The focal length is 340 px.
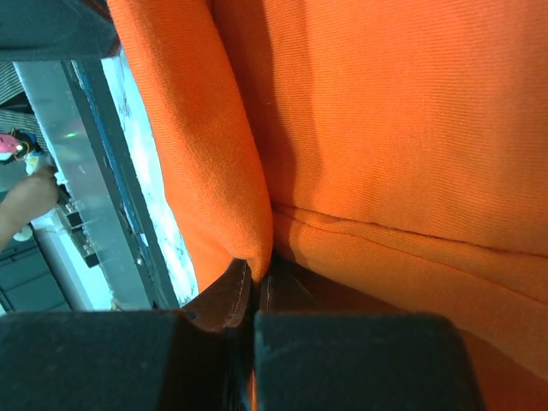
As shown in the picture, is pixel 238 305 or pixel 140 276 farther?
pixel 140 276

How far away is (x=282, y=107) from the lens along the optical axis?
10.6 centimetres

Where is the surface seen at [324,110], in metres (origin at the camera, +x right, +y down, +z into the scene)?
(0.014, -0.027, 0.094)

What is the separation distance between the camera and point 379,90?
81mm

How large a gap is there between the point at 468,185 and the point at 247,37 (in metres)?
0.078

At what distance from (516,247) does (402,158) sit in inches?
1.21

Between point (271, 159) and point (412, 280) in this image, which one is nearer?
point (412, 280)

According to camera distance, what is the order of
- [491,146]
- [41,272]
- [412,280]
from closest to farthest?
1. [491,146]
2. [412,280]
3. [41,272]

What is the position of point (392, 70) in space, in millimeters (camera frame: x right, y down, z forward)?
(27, -32, 77)

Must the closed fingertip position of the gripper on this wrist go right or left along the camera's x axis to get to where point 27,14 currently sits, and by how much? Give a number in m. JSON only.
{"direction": "left", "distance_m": 0.070}

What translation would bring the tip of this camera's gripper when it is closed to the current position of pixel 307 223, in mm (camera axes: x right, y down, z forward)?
(16, -14, -38)

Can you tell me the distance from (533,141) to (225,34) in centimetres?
9.4

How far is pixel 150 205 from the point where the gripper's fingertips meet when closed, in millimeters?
170

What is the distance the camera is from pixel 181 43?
9.7 cm

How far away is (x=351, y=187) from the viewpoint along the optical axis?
0.310 feet

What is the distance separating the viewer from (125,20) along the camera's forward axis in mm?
95

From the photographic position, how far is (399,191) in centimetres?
8.5

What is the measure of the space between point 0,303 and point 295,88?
260.5 cm

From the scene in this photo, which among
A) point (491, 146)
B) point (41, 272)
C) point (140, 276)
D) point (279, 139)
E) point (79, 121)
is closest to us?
point (491, 146)

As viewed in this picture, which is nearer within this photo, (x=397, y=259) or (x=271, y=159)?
(x=397, y=259)

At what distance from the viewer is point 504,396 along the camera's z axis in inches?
3.14

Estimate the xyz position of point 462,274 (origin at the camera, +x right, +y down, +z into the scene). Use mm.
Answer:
(44, 16, 79)

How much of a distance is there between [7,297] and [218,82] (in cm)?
258.5

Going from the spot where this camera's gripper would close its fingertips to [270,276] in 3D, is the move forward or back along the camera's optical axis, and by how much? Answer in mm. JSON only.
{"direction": "back", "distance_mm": 45}

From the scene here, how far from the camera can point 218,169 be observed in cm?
10.4

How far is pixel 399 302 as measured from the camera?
0.093 m
